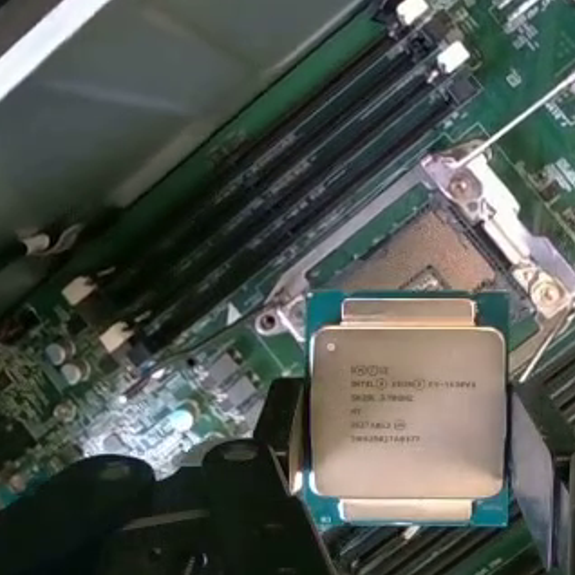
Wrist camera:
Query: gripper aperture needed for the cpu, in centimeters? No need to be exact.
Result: 4
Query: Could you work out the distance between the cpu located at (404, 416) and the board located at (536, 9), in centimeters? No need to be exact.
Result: 16
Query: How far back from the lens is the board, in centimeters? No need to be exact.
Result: 24
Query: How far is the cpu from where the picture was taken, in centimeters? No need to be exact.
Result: 14
